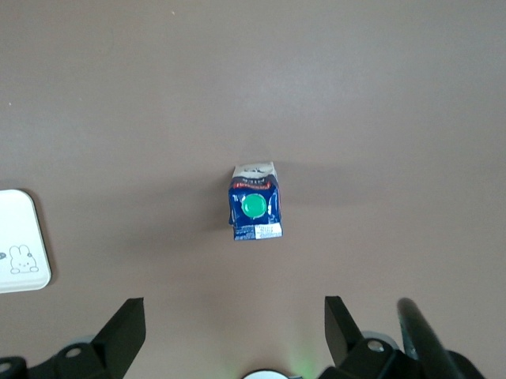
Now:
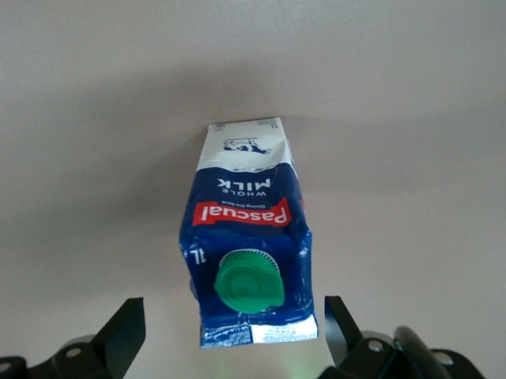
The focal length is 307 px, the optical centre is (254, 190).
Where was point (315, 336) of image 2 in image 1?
[280, 235]
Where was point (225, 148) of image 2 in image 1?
[245, 170]
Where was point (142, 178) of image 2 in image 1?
[197, 195]
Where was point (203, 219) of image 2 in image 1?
[237, 186]
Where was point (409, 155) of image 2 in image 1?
[346, 183]
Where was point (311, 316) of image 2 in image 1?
[278, 223]
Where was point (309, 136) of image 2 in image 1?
[289, 172]
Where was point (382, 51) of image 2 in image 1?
[323, 129]
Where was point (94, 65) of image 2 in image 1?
[181, 136]
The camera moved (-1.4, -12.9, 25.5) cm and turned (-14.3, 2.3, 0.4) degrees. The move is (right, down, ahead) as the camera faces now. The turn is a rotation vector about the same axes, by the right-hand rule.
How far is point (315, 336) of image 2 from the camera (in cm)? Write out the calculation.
In image 1: (280, 235)
Lens distortion: small
Corrected for the turn = (280, 235) rotated by (14.3, -2.3, -0.4) degrees = (268, 158)
Shift in y = 158 - 336 = -178 px
Pixels from centre = 158 - 190 = -32 px
Depth = (focal length * move down - pixels from centre * move ahead) / shift = (307 * (-12.9) - (-32) * 25.5) / (-178) = (-3960.3 - (-816)) / (-178) = -3144.3 / (-178) = 17.7 cm
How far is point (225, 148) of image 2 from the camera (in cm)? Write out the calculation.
In image 1: (245, 170)
Lens distortion: small
Corrected for the turn = (245, 170) rotated by (14.3, -2.3, -0.4) degrees = (231, 90)
Shift in y = 90 - 148 = -58 px
Pixels from centre = 90 - 190 = -100 px
Depth = (focal length * move down - pixels from centre * move ahead) / shift = (307 * (-12.9) - (-100) * 25.5) / (-58) = (-3960.3 - (-2550)) / (-58) = -1410.3 / (-58) = 24.3 cm
